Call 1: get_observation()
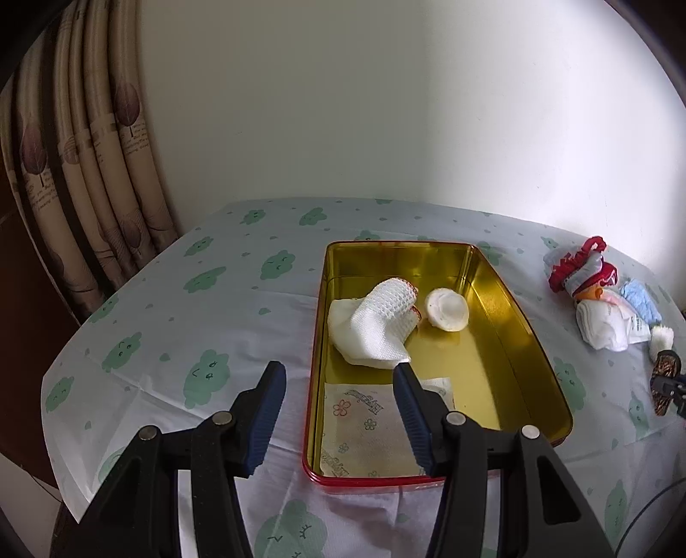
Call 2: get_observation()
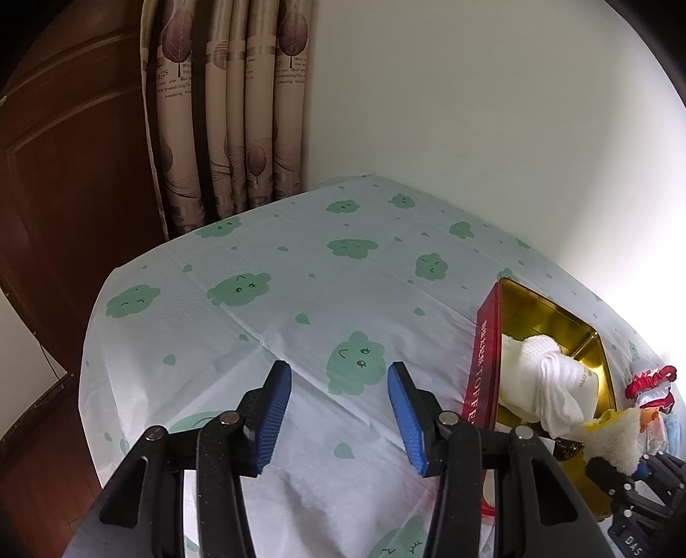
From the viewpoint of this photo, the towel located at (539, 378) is 15.8 cm away.
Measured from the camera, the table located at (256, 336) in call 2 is 20.9 cm away.
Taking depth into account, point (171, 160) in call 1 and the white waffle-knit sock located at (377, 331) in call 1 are 72.8 cm apart.
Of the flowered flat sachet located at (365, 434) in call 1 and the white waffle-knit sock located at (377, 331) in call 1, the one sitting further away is the white waffle-knit sock.
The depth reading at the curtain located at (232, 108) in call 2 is 47.7 cm.
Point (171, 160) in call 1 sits 55.1 cm from the camera.
